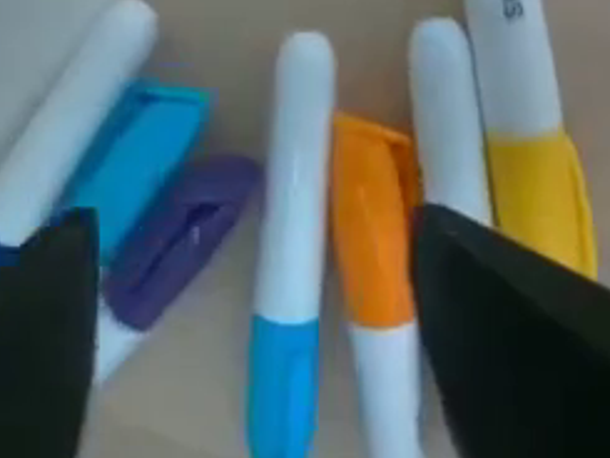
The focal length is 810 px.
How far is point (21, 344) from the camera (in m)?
0.071
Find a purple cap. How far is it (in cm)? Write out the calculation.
Location: (195, 212)
Edges: (117, 316), (238, 155)
Apparent span = √((238 - 117)² + (316 - 155)²) = 201 px
Actual span ≈ 3.7 cm
Distance from the camera = focal length × actual span / apparent span = 810 × 3.7 / 201 = 14.9 cm
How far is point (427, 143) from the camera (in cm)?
13.5
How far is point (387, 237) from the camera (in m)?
0.138
